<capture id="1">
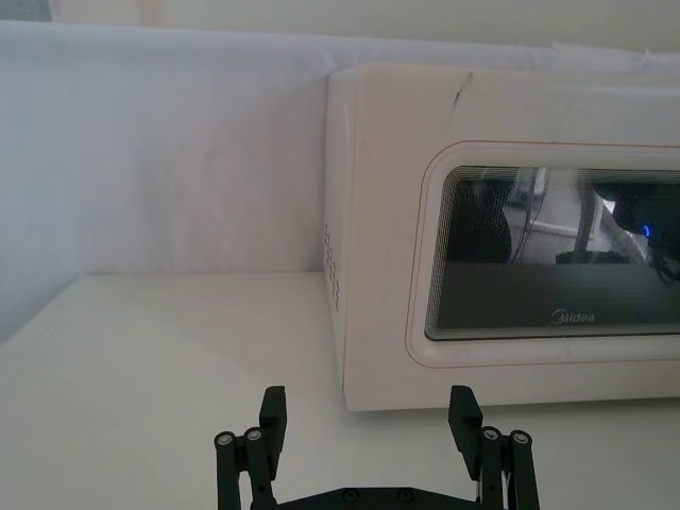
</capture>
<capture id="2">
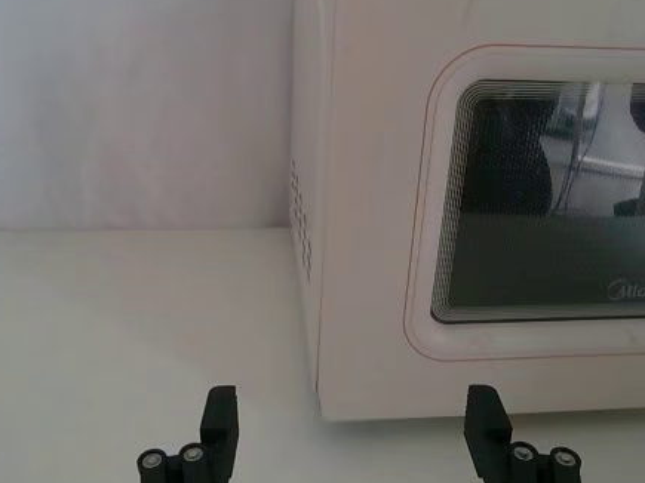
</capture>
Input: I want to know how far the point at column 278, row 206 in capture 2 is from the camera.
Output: 57.7 centimeters.
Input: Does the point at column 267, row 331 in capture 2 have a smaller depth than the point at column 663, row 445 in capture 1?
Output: No.
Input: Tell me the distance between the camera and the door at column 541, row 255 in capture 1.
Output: 29.3 centimeters.
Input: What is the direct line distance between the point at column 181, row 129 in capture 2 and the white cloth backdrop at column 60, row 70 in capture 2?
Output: 11.3 centimeters.
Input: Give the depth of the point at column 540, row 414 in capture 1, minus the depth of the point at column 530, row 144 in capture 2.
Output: 7.0 centimeters.
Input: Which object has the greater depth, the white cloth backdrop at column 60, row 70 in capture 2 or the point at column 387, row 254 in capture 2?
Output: The white cloth backdrop at column 60, row 70 in capture 2.
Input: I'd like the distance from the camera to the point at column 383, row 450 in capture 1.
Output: 31.7 centimeters.
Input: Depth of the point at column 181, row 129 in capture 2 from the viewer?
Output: 53.1 centimeters.
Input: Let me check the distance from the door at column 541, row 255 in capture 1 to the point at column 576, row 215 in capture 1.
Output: 3.5 centimeters.
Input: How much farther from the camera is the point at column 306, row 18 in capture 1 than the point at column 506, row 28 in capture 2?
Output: 32.0 centimeters.
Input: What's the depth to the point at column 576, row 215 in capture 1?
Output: 28.5 centimeters.
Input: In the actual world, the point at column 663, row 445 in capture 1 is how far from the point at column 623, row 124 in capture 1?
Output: 24.5 centimeters.
